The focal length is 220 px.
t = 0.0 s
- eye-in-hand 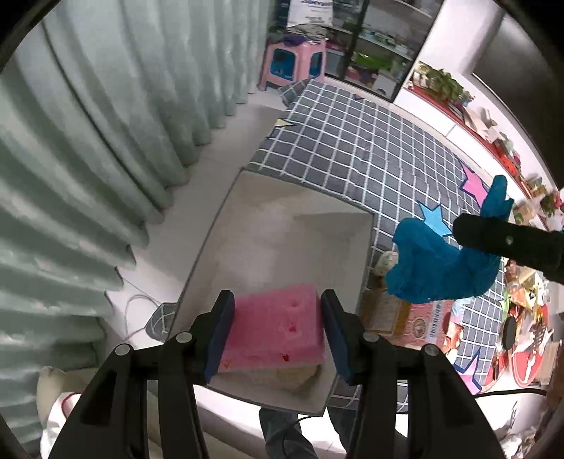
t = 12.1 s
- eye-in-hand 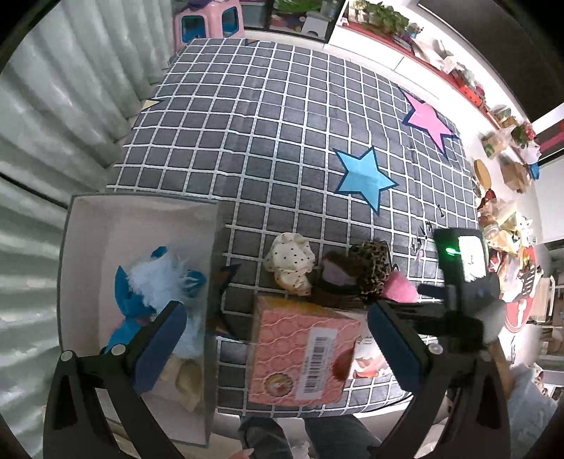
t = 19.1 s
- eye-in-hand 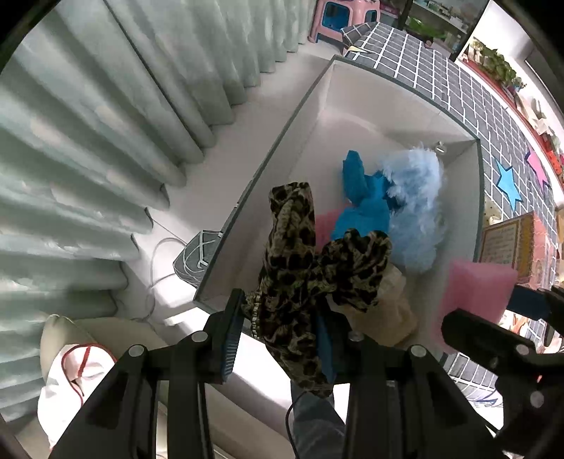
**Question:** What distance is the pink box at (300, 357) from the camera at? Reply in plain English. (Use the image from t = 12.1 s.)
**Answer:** It's 14.0 cm away.

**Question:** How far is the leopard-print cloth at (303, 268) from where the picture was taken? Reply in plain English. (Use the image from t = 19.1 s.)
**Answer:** About 8.7 cm from the camera.

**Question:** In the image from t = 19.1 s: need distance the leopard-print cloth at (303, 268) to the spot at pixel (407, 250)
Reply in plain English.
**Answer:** approx 15.2 cm

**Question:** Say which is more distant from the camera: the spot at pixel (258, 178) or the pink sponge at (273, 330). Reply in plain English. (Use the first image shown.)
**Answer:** It's the spot at pixel (258, 178).

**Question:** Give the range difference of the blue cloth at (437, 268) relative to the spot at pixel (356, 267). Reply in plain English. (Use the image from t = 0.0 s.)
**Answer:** Around -15.1 cm, I think.

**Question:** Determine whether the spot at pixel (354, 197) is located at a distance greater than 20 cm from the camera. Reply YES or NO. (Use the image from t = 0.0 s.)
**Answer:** YES

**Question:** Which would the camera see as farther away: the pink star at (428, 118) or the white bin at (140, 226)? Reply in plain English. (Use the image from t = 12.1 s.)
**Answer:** Looks like the pink star.

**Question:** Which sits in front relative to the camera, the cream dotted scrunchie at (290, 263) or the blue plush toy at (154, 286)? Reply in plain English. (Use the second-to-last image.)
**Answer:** The blue plush toy is the nearer one.

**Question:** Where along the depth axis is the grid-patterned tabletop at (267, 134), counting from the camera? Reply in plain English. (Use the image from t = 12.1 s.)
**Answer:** The grid-patterned tabletop at (267, 134) sits about 32.4 cm away.

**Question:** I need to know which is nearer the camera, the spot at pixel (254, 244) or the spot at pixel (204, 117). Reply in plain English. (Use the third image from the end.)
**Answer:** The spot at pixel (254, 244) is nearer.

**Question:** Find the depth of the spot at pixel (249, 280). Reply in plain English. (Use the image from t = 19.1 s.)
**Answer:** That's 22.6 cm.

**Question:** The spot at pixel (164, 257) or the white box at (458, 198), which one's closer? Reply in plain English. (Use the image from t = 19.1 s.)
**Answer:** the white box at (458, 198)

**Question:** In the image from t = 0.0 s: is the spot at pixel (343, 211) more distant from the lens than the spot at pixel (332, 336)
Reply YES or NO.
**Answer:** YES

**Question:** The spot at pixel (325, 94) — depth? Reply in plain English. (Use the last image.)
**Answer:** Roughly 22.1 cm.

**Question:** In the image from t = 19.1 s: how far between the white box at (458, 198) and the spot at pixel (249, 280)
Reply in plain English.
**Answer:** 25.9 cm or so.

